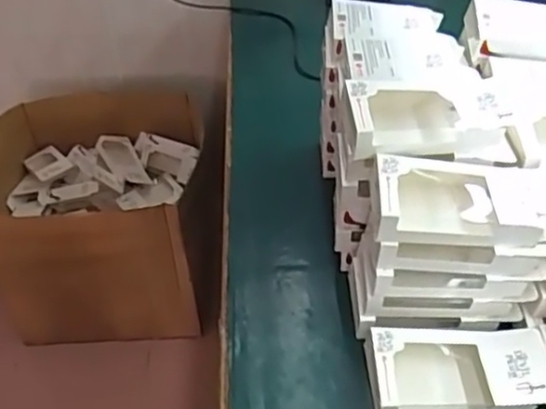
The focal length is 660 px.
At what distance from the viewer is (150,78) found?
5.819 ft

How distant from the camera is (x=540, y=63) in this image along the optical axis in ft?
2.83

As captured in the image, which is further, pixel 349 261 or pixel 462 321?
pixel 349 261

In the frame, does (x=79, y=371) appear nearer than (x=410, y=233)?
No

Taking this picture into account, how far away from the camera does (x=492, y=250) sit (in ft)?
2.28

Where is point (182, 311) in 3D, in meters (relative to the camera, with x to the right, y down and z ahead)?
(-0.230, 0.273, 1.665)

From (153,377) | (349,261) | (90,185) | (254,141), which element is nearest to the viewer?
(349,261)

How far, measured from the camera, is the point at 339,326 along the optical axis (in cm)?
82.4

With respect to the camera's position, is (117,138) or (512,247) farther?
(117,138)

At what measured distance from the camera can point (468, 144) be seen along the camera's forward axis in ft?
2.44

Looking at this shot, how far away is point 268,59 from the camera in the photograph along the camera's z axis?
1357 millimetres

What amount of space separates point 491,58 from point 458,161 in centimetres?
21.9

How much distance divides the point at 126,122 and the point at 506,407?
1328mm

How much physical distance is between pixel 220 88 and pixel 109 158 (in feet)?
1.38

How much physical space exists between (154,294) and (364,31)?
3.241 feet

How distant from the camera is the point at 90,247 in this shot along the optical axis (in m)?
1.49

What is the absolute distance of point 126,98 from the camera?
1724 millimetres

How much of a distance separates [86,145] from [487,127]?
1.35m

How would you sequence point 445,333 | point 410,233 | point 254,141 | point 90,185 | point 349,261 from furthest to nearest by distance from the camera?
point 90,185, point 254,141, point 349,261, point 445,333, point 410,233

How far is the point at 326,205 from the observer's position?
100.7cm

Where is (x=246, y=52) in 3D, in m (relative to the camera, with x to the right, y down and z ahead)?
(-0.058, -0.327, 1.411)

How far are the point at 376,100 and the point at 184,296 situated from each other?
0.97 metres

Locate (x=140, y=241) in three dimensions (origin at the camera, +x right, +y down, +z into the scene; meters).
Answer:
(-0.312, 0.087, 1.541)
